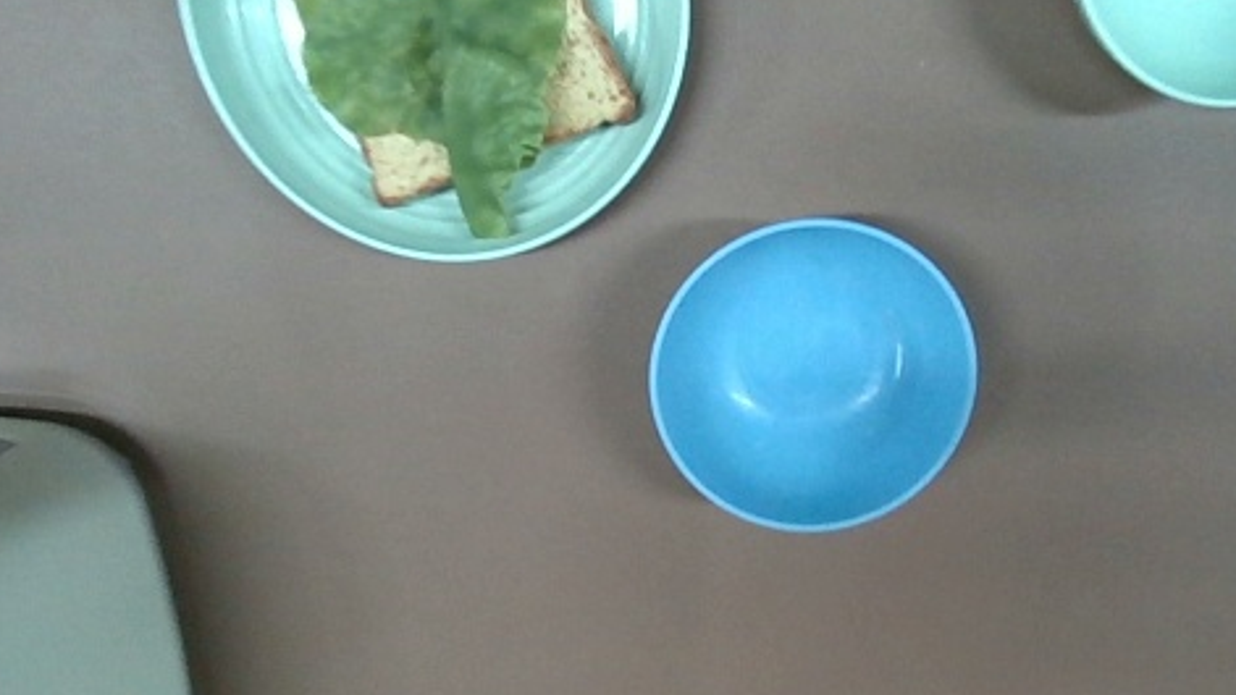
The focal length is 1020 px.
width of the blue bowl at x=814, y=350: 13.5 cm
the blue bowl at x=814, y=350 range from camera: 46.2 cm
